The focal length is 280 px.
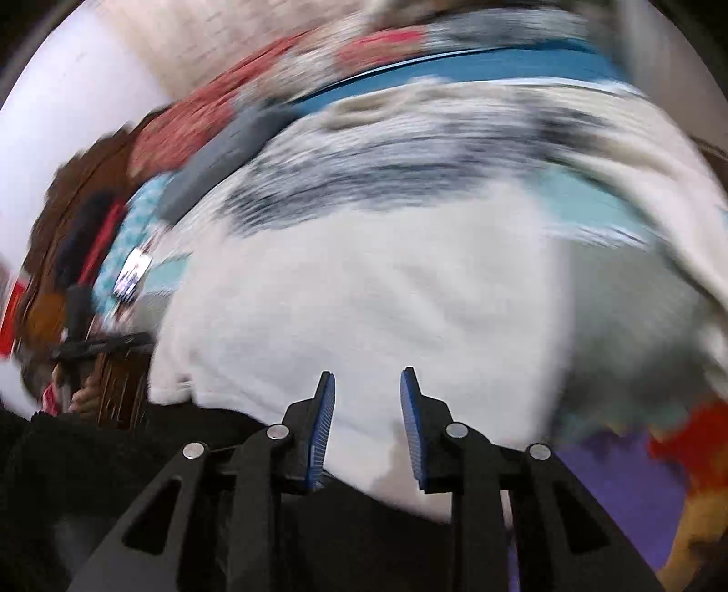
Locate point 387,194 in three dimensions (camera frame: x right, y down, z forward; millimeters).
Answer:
(20, -110, 252)

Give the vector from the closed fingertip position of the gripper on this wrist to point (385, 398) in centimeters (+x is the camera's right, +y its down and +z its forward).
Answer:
(1.1, 2.1, 4.6)

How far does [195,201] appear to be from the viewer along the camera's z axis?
1.954 feet

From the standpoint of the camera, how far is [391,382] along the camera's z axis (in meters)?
0.178

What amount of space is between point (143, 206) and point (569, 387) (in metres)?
1.276

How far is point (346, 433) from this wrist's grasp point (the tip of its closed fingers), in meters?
0.069

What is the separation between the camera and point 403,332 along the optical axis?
189mm

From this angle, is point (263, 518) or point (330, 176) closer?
point (263, 518)

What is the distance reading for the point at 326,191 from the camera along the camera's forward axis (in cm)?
29.6

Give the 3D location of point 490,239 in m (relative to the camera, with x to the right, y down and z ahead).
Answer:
(0.093, -0.052, 0.192)

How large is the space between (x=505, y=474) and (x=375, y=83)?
0.735 m

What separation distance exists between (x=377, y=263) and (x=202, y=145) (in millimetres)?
1026

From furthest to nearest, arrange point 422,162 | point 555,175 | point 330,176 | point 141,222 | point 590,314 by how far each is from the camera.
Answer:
point 141,222 → point 330,176 → point 422,162 → point 555,175 → point 590,314

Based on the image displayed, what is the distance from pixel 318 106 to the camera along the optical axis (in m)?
0.565

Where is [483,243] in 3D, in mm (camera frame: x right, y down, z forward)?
(87, -49, 193)

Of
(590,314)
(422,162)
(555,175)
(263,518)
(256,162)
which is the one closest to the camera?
(263,518)

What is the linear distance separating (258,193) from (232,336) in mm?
258

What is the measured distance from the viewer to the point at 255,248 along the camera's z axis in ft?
1.041

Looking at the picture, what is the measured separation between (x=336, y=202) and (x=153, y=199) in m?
1.032

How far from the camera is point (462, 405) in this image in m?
0.154

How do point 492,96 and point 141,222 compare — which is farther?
point 141,222

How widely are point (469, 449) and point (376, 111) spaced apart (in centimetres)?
44.9

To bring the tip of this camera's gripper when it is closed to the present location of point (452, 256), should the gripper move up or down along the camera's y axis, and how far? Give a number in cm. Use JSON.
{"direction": "up", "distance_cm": 7.6}

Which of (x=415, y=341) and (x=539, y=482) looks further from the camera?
(x=415, y=341)

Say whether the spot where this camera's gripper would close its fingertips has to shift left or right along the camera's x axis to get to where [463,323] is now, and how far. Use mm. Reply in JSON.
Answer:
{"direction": "right", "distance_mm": 62}

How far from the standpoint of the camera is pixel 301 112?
58.4 centimetres

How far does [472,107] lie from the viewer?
0.283 meters
